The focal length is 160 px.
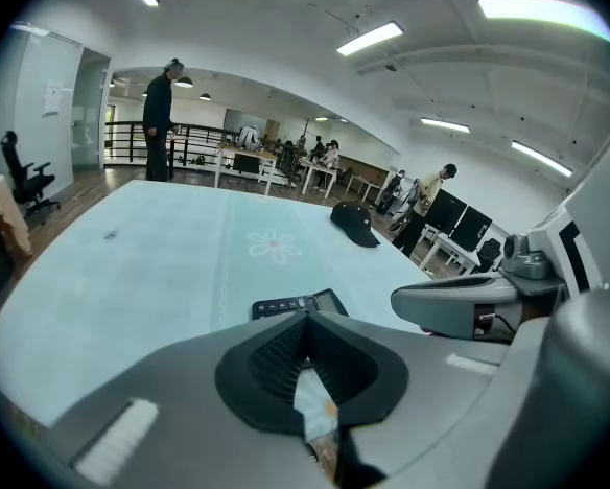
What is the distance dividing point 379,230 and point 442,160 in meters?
2.980

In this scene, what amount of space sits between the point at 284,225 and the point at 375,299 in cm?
35.6

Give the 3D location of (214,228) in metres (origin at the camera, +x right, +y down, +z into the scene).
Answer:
(-0.241, -0.041, 0.385)

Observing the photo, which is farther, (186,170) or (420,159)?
(420,159)

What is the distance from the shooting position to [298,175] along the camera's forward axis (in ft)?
17.203

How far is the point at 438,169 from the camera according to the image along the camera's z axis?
132.02 inches

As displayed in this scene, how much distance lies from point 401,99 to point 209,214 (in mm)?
5279

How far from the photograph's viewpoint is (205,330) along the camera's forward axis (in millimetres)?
188

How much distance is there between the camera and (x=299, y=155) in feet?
10.504

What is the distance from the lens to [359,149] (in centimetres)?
543.2

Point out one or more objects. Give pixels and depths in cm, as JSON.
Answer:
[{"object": "calculator", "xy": [298, 305], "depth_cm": 25.3}, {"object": "table", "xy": [172, 253], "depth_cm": 27.0}]

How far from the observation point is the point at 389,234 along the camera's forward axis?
3294 millimetres

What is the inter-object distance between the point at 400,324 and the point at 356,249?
294mm

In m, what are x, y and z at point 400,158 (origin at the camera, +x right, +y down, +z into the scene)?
(3.151, -2.802, 4.265)

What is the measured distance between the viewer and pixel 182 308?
0.647ft

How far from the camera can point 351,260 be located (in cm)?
47.4

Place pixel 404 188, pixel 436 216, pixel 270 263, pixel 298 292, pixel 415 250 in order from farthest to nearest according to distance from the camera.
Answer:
1. pixel 404 188
2. pixel 415 250
3. pixel 436 216
4. pixel 270 263
5. pixel 298 292

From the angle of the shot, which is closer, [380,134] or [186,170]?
[186,170]
